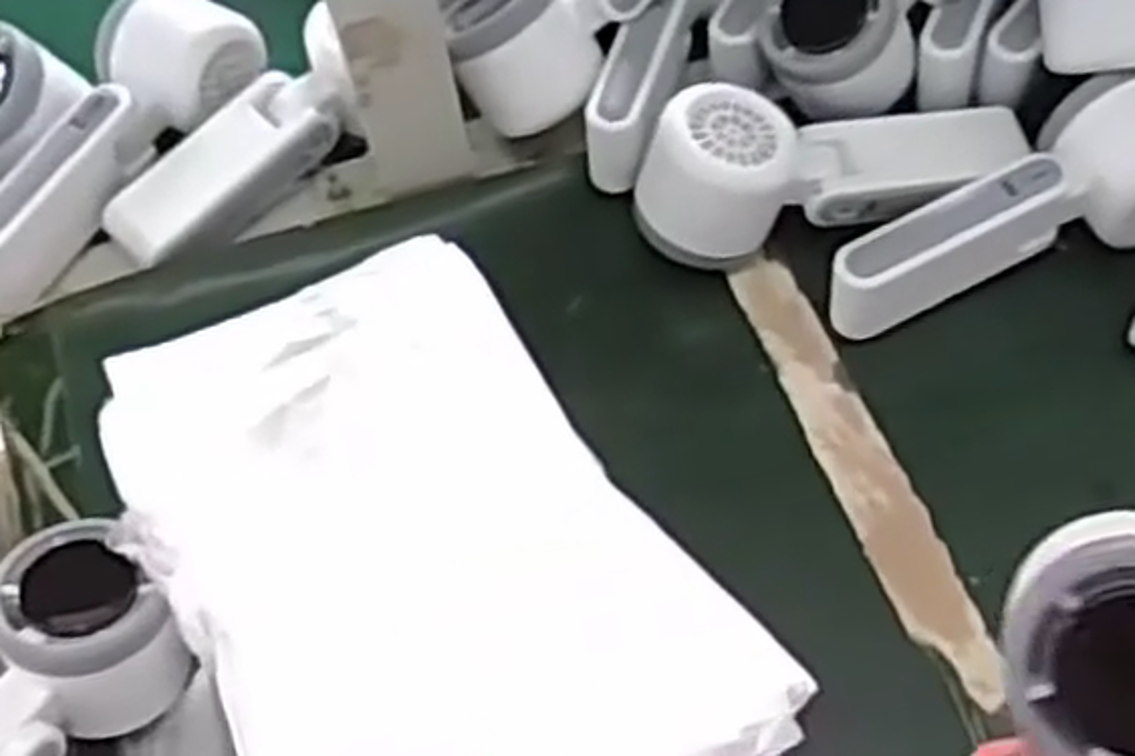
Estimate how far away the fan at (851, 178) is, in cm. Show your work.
Edges: (658, 118), (1029, 153)
True size ≈ 15.3 cm
Size in the image = √((1029 − 658)² + (153 − 118)²) = 373 px
Focal length ≈ 1400 px
Depth = focal length × true size / size in the image = 1400 × 15.3 / 373 = 57.4 cm
